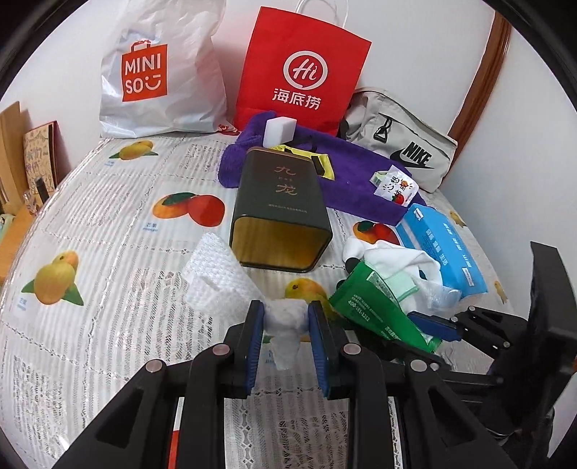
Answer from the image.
Is the dark tin located at <278, 213> further back in the scene than the white bubble-wrap sheet located at <216, 282>? Reply YES or NO. YES.
Checking: how far is the small snack packet located at <395, 187> from my camera right now? Around 35.1cm.
which is deeper the grey Nike pouch located at <408, 144> or the red paper bag located at <303, 72> Farther: the grey Nike pouch
Please identify which of the fruit-print tablecloth located at <108, 224> and the purple towel located at <361, 180> is nearest the camera. Going with the fruit-print tablecloth.
Is the point at <162, 99> nearer the camera than the point at <402, 165>, or is it the reverse? The point at <162, 99>.
What's the distance to the point at <105, 248> from the camera position? The point at <105, 248> sits about 16.2cm away.
Please tell me the depth of the white sponge block located at <280, 130> as seen from the camera. It's roughly 33.1cm from the lens.
Looking at this photo, is the point at <184, 146> or the point at <259, 419> farther from where the picture was taken? That would be the point at <184, 146>.
